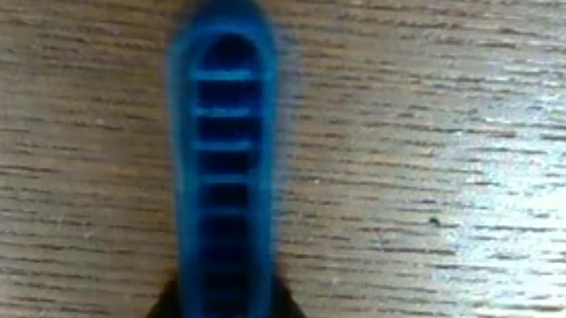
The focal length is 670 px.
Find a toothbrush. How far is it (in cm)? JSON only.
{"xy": [222, 48], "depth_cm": 7.1}
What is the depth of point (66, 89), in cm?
7.6
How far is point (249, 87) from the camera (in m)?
0.073
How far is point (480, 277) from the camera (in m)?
0.092
